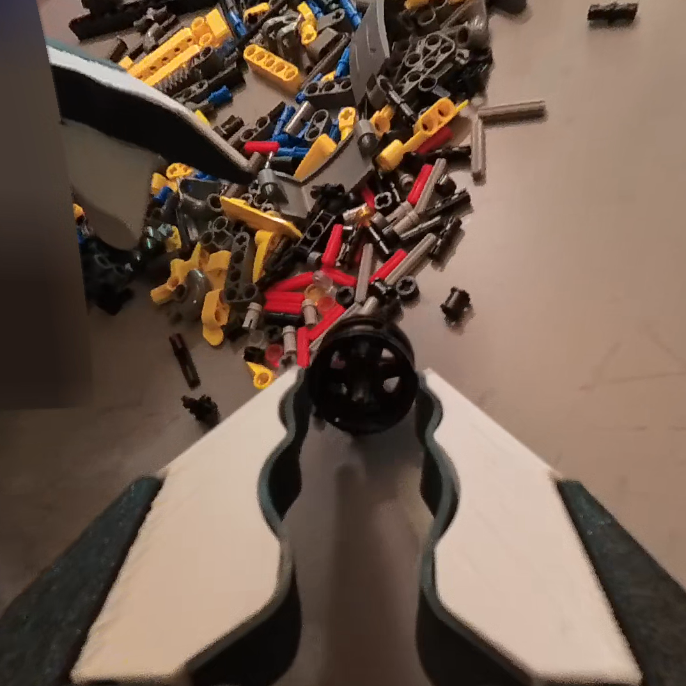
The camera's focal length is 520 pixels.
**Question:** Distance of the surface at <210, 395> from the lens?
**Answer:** I'd estimate 0.198 m.

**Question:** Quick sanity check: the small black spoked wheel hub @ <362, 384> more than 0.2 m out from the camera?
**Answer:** Nope

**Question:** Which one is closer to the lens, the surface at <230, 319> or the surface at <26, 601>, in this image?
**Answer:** The nearer one is the surface at <26, 601>.

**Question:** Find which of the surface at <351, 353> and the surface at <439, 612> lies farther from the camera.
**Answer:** Looks like the surface at <351, 353>.

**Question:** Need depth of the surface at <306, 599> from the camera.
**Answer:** Somewhere near 0.149 m.

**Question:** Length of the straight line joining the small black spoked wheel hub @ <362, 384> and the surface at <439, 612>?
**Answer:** Around 0.082 m.

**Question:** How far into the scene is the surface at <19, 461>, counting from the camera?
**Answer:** I'd estimate 0.222 m.

